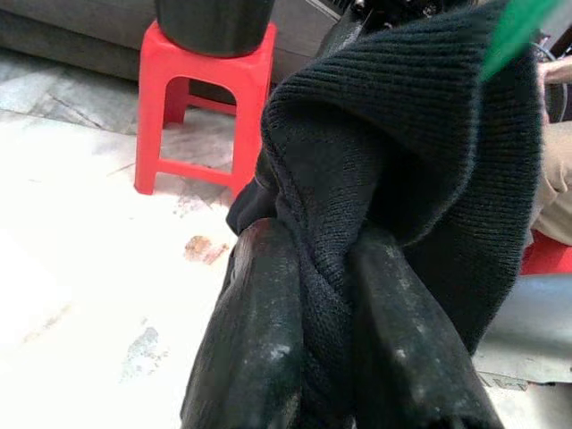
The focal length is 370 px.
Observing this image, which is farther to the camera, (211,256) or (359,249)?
(211,256)

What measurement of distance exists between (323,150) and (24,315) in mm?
836

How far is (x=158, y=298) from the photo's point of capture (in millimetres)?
785

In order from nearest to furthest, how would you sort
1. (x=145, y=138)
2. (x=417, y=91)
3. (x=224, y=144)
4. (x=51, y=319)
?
1. (x=417, y=91)
2. (x=51, y=319)
3. (x=145, y=138)
4. (x=224, y=144)

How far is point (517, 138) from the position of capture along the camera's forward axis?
0.068 m

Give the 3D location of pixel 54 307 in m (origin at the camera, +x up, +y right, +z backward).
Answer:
(-0.183, -0.467, -0.722)

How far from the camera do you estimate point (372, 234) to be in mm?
80

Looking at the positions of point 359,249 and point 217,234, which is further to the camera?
point 217,234

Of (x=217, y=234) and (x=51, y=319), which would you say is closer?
(x=51, y=319)

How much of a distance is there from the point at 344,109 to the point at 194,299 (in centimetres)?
81.0

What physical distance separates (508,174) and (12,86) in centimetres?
132.3

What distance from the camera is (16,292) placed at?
0.721 metres

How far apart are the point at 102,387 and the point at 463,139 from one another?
2.547 feet

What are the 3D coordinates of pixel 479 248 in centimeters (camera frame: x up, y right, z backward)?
(-0.7, 4.3, -8.1)

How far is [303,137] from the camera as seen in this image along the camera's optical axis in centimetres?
8.0

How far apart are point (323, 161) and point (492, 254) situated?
0.139ft

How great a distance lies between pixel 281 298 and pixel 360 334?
16 millimetres

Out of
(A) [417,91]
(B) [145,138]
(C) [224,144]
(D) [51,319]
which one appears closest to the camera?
(A) [417,91]

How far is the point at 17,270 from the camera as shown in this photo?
2.453 feet

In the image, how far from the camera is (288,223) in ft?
0.272

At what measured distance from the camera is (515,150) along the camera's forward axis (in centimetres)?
6.8

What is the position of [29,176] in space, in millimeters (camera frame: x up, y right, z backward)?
(96, -632, -881)

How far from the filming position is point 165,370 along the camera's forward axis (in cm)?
71.4
